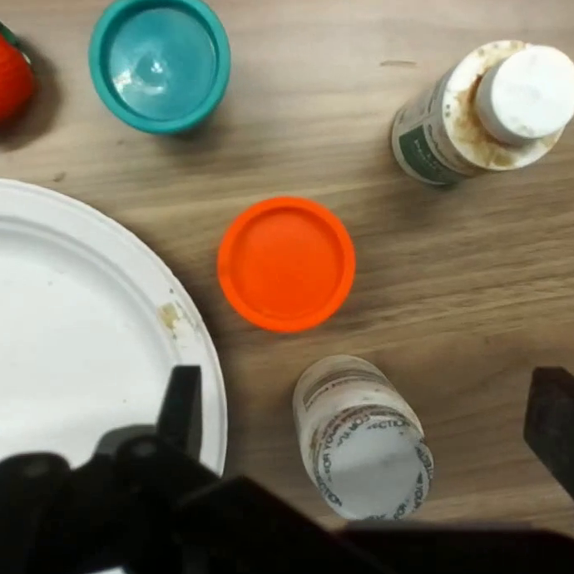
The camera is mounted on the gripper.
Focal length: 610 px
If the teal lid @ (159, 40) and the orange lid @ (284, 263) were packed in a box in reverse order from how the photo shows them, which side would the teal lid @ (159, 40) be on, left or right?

right

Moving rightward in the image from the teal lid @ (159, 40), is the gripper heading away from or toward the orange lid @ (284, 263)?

toward

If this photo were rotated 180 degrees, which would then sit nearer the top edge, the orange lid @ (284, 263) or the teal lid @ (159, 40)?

the orange lid

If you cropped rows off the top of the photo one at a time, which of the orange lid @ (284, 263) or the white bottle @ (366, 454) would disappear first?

the orange lid

